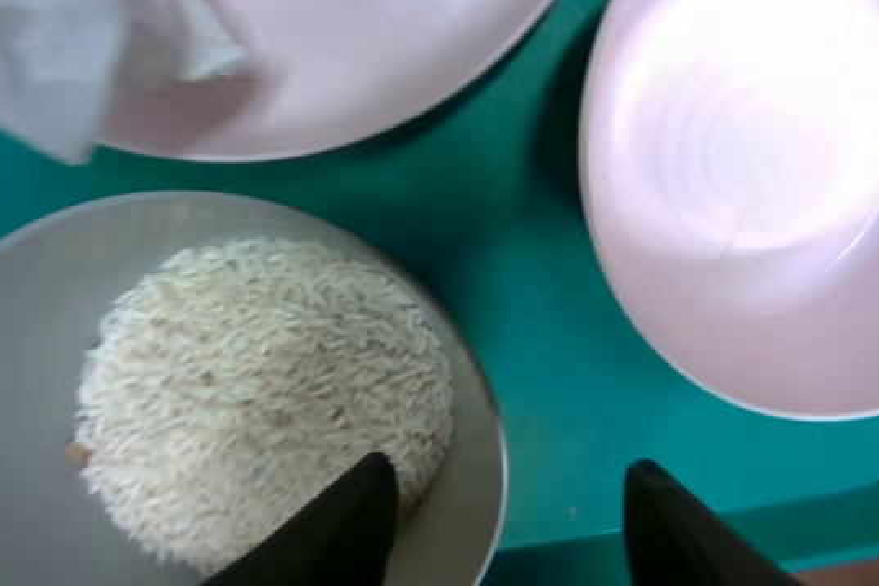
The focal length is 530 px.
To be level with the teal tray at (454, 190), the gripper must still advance 7.4 cm.
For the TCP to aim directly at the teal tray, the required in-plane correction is 1.5 cm to the left and 3.3 cm up.
